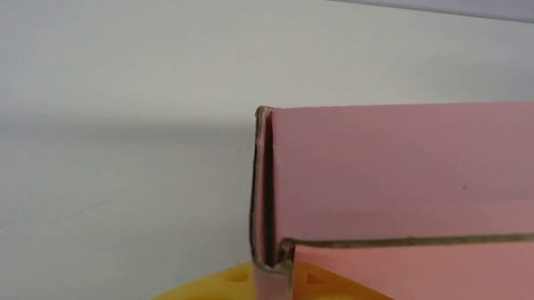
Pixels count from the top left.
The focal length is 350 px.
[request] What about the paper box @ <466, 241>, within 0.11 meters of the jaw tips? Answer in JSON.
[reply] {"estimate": true}
